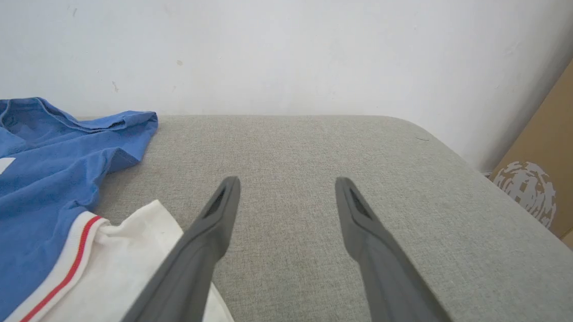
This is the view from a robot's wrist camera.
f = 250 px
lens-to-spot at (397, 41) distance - 50.0 cm
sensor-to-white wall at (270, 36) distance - 45.7 cm
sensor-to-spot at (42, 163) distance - 21.8 cm
